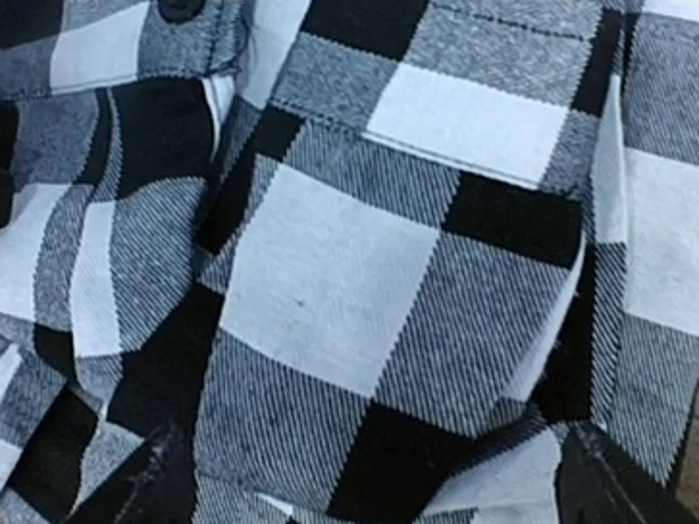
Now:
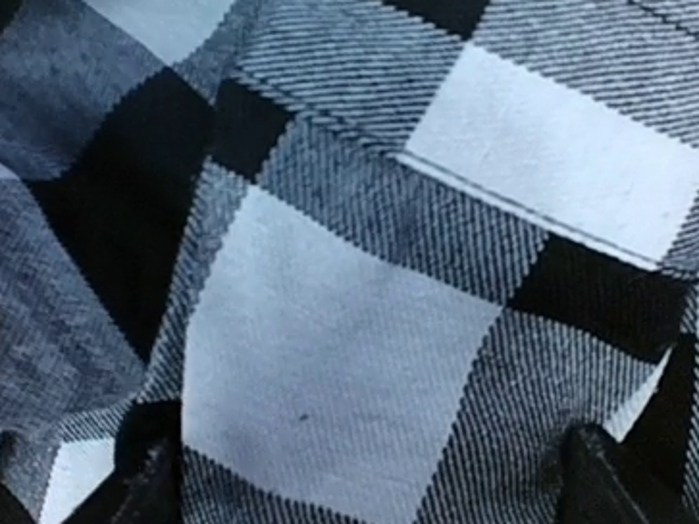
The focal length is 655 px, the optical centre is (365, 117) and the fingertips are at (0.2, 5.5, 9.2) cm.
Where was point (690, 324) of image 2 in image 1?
[590, 237]
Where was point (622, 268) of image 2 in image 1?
[513, 190]
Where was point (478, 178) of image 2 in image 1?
[411, 141]
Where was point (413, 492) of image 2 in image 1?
[376, 365]
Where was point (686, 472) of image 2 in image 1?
[593, 350]
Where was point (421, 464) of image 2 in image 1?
[383, 344]
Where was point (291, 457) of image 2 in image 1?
[290, 337]
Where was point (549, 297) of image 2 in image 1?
[469, 219]
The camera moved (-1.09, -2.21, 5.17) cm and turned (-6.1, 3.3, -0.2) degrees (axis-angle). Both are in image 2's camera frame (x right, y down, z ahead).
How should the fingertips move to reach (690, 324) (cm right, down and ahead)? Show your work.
Match in image 1: (590, 237)
Lens distortion: too large to triangulate
Depth by eye ≈ 9.3 cm
Right of the camera ≈ 5.2 cm
Down from the camera ≈ 3.3 cm
From the fingertips = (right, down, depth) − fingertips = (5.2, 3.3, 9.3) − (0.2, 5.5, 9.2) = (5.0, -2.2, 0.1) cm
Between the fingers? no
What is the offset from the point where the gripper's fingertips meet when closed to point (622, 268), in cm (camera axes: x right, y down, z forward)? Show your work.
Match in image 1: (513, 190)
Lens distortion: noticeable, but triangulation still works here
Without the rotation = (513, 190) rotated by (6.1, -3.3, 0.2) degrees = (473, 120)
Disparity in x = 473 − 622 = -149 px
Pixels from centre = 473 − 365 = 108 px
Depth = (focal length × move right − pixels from centre × move ahead) / disparity = (655 × (-1.09) − 108 × 5.17) / (-149) = (-713.95 − 558.36) / (-149) = -1272.31 / (-149) = 8.5 cm
Right of the camera ≈ 3.6 cm
Down from the camera ≈ 2.1 cm
From the fingertips = (right, down, depth) − fingertips = (3.6, 2.1, 8.5) − (0.2, 5.5, 9.2) = (3.4, -3.4, -0.7) cm
Between the fingers? no
